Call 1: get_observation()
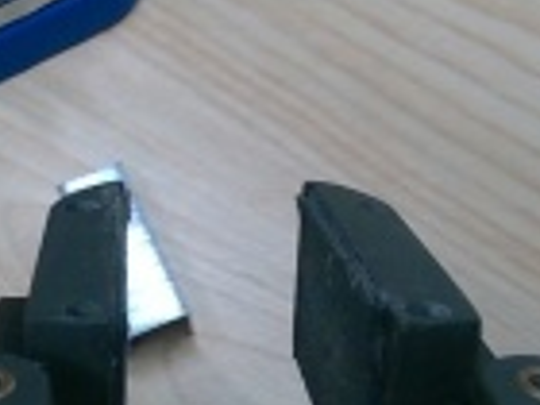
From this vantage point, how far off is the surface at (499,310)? About 5.7 in.
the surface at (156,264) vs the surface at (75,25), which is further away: The surface at (75,25).
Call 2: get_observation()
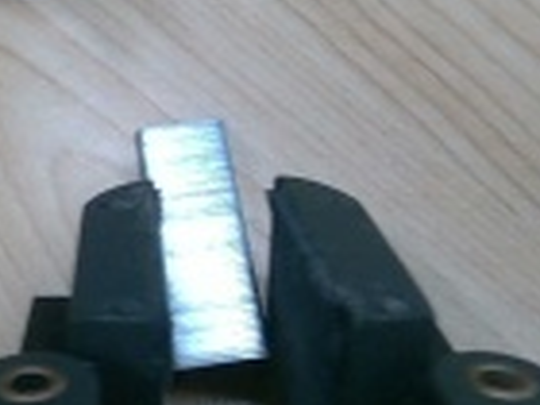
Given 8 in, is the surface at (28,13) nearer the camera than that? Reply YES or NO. YES.
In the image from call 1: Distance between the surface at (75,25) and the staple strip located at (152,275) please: About 2.6 in.
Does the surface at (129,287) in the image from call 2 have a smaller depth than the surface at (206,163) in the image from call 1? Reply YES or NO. YES.
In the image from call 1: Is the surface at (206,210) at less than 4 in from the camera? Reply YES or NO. NO.
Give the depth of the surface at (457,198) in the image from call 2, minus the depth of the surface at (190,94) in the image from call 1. -2.1 in.
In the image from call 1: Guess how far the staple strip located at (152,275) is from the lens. About 5.8 in.
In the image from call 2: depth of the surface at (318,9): About 5.5 in.
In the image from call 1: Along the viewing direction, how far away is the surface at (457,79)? About 6.9 in.
